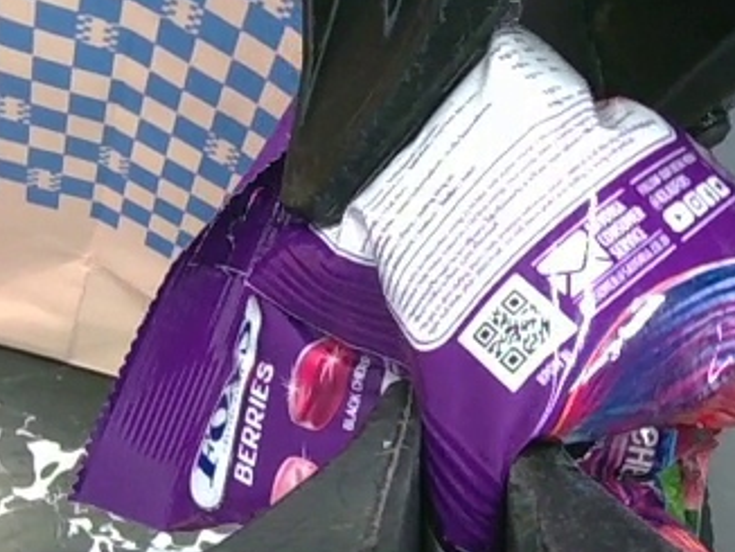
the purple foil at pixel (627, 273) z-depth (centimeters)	11.6
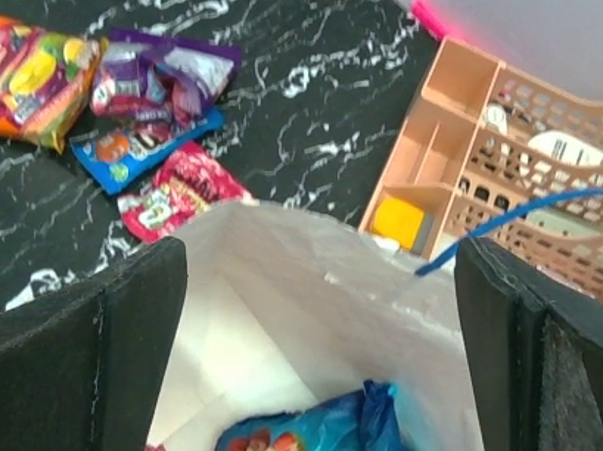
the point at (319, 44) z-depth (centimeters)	65.0
